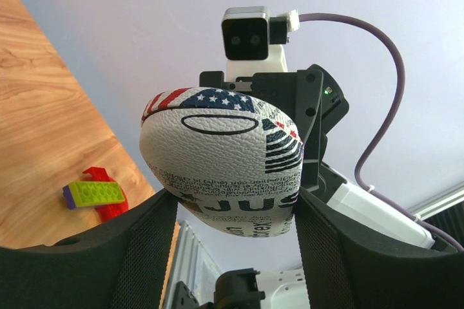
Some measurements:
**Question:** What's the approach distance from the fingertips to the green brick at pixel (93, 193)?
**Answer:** Approx. 12.1 centimetres.

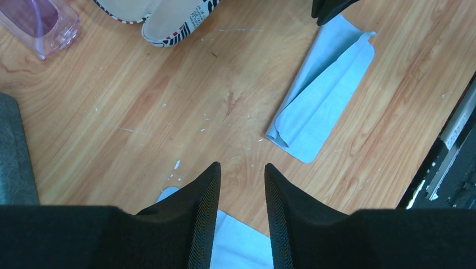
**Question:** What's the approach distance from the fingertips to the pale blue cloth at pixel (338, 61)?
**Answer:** Approx. 11.6 centimetres.

